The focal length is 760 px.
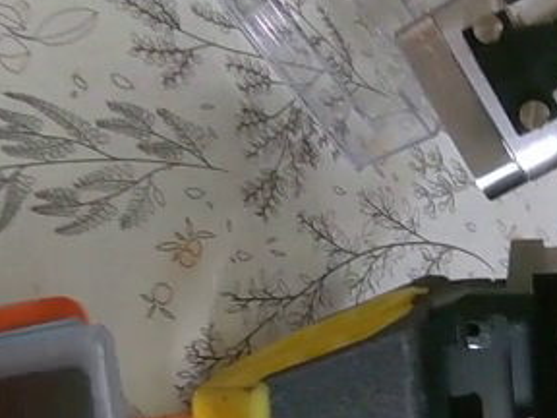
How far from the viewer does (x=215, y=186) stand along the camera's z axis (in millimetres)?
219

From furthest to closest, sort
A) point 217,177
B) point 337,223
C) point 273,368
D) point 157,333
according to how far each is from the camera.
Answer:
point 337,223 → point 217,177 → point 157,333 → point 273,368

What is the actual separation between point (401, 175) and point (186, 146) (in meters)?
0.099

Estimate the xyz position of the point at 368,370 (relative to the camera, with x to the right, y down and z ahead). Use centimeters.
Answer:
(1.8, 3.1, 15.2)

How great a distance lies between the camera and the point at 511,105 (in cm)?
14.4

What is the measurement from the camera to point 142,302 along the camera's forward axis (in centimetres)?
19.5

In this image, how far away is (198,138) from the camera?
0.713 feet

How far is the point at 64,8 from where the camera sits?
19.4 cm

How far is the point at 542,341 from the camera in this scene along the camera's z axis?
15.1 centimetres

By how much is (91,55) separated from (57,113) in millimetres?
21

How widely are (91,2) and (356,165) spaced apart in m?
0.110

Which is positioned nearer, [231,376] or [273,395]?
[273,395]

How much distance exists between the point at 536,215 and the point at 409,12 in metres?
0.111

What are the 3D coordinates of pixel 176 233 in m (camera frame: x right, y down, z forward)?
(-0.028, 0.006, 0.206)

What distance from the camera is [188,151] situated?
0.214 m

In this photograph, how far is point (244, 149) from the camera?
0.753ft

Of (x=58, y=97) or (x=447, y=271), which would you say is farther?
(x=447, y=271)

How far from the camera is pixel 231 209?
8.71 inches

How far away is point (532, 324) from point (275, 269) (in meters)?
0.094

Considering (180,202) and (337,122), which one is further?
(337,122)

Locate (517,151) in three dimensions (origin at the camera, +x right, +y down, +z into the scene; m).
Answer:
(0.046, -0.011, 0.146)

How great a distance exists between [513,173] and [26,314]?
0.108m

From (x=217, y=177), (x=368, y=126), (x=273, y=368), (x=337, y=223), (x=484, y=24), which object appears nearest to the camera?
(x=484, y=24)
